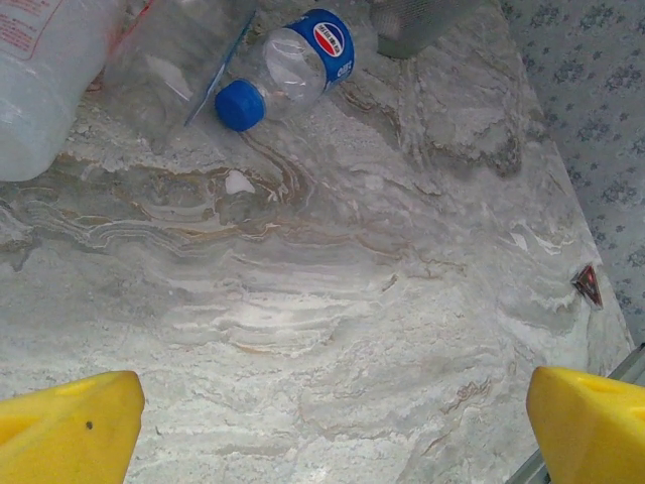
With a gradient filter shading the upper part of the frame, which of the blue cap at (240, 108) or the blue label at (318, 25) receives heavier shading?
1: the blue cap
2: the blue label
2: the blue label
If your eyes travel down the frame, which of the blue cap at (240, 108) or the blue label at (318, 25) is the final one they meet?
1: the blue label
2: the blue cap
2: the blue cap
